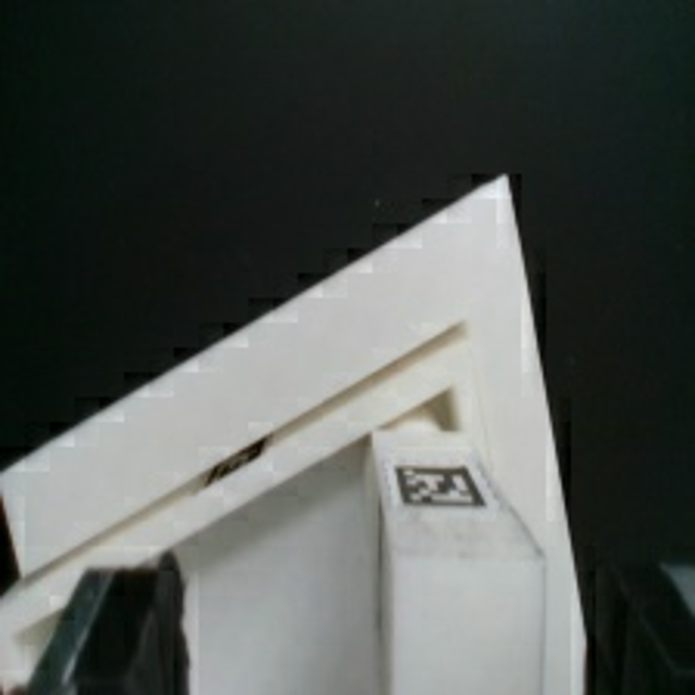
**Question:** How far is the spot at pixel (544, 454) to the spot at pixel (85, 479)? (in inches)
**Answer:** 5.8 inches

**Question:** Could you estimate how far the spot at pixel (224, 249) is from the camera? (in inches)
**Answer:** 7.2 inches

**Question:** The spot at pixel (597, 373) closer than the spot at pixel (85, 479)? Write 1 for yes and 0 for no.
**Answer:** 0

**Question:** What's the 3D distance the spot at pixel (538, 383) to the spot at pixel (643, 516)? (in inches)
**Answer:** 2.7 inches

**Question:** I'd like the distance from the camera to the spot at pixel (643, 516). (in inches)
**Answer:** 7.5 inches

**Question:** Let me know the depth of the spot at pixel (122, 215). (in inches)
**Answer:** 7.1 inches

